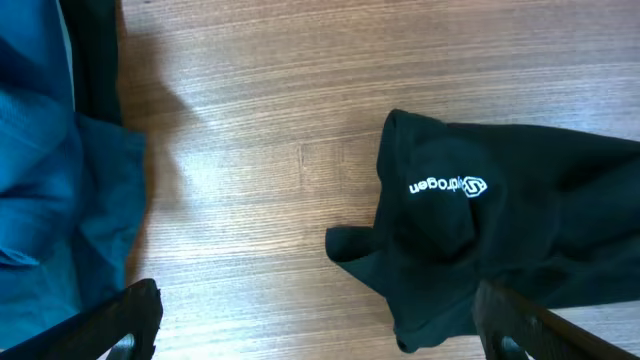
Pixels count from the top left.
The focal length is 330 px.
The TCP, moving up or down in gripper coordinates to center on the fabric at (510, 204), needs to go 7.2 cm down.
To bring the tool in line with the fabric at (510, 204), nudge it right.
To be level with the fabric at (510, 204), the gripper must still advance 17.6 cm.
